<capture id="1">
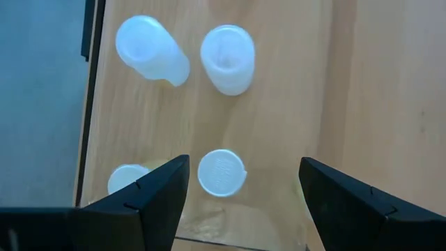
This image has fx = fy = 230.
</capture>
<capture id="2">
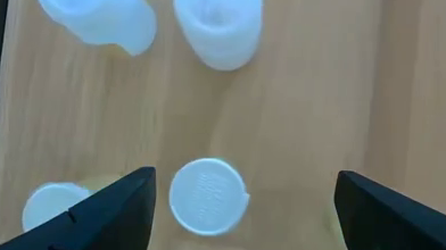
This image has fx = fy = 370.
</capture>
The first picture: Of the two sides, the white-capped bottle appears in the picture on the left.
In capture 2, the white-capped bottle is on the left.
